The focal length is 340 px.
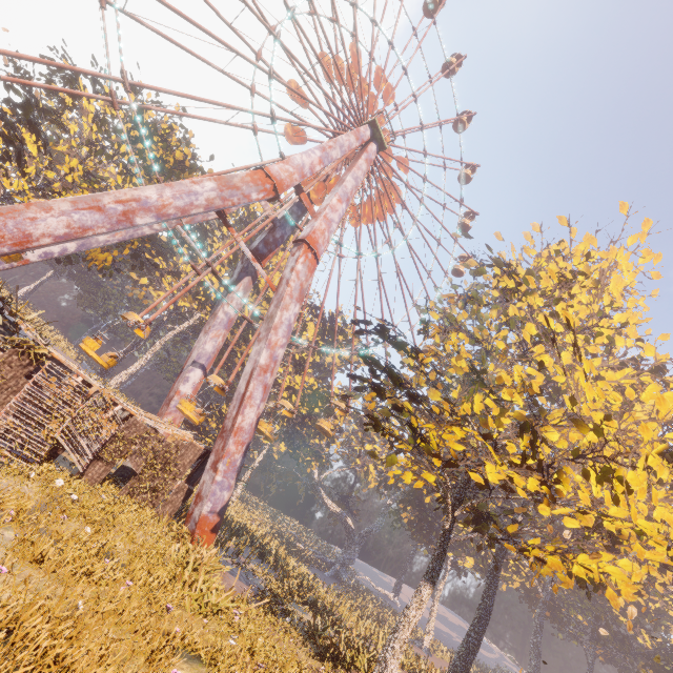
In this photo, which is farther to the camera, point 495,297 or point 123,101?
point 123,101

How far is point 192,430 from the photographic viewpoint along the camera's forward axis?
36.3 m

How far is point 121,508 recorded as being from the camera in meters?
13.3

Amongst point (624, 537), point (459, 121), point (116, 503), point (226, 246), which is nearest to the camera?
point (624, 537)

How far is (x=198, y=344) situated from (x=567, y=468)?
67.6ft

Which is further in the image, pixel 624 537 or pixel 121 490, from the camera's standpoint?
pixel 121 490

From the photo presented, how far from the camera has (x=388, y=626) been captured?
34.7 m

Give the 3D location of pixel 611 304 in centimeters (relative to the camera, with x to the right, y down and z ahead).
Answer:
(1019, -119, 1247)

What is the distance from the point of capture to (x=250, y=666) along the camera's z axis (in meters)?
8.42

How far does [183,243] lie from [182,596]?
4173 cm

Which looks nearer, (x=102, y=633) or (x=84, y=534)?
(x=102, y=633)

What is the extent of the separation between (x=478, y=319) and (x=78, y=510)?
53.1 ft

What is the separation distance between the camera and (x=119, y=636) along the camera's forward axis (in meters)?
7.11

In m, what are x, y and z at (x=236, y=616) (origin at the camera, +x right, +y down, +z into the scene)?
(-3.10, 8.65, 10.39)

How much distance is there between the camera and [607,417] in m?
8.47

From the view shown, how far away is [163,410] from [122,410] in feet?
10.7

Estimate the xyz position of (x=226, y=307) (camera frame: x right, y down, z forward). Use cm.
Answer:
(-743, -196, 2275)

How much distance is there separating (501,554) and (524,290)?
879 inches

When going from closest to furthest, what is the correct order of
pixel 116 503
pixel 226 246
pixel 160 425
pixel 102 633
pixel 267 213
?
pixel 102 633
pixel 116 503
pixel 160 425
pixel 226 246
pixel 267 213

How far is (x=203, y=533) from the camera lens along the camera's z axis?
581 inches

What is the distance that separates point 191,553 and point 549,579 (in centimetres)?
5013

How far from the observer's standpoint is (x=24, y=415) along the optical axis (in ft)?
37.2

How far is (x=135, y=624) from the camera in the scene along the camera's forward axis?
24.8ft
